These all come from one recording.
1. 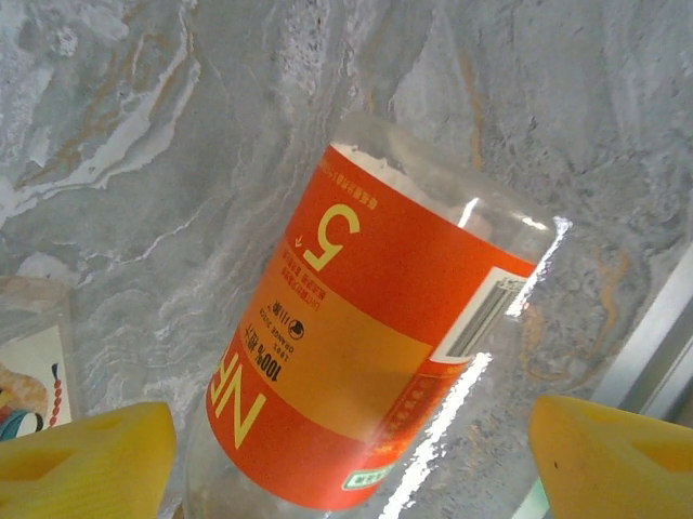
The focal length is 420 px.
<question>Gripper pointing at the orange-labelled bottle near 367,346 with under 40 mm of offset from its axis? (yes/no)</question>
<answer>yes</answer>
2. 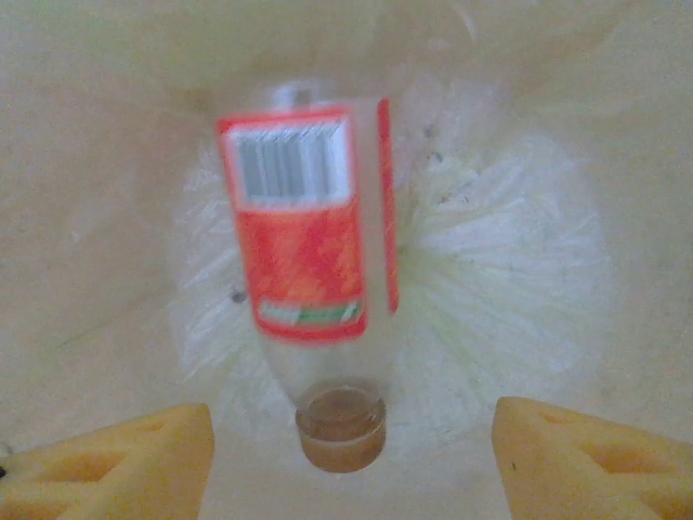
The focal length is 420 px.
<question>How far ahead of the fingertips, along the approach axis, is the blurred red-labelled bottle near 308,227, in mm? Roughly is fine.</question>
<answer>61</answer>
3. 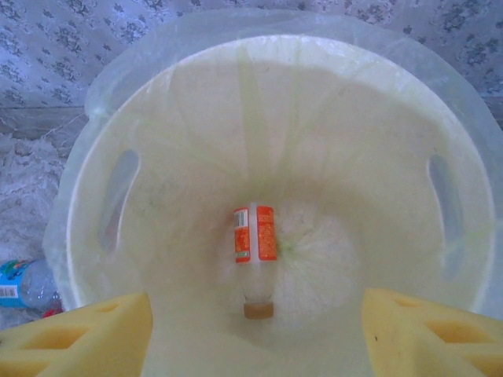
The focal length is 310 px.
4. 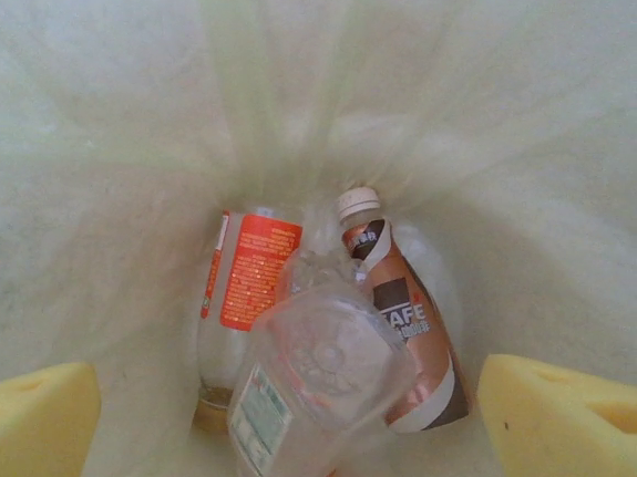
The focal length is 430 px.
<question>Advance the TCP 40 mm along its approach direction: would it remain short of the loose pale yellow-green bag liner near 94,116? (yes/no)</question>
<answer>yes</answer>
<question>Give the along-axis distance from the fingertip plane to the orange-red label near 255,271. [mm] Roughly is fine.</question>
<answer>172</answer>
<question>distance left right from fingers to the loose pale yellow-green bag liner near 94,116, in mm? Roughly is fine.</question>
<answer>left: 67</answer>
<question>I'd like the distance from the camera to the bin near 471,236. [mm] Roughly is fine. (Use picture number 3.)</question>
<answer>175</answer>
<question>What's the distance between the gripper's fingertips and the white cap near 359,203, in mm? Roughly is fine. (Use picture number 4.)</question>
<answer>230</answer>
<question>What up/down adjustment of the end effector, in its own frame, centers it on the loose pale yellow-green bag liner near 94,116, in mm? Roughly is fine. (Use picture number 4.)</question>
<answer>up: 39</answer>
